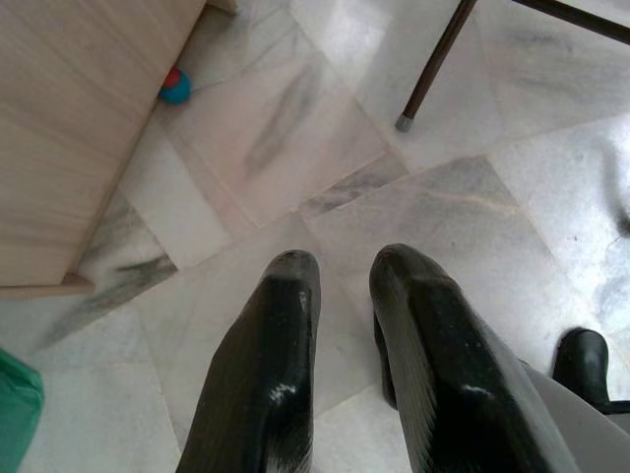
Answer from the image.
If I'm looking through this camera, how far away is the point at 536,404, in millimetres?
60
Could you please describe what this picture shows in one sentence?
The picture looks down past a gripper's two shiny black fingers at a pale marble-like floor, with a light wood-look panel on the left, a small red and blue object beside it, part of something green at the left edge, and a thin dark leg at the top right.
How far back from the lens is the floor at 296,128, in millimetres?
725
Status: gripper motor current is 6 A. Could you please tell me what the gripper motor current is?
The gripper motor current is 6 A.
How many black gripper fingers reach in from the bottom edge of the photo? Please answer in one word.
Two
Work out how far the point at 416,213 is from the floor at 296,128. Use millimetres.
262
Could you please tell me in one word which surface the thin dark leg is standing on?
Floor
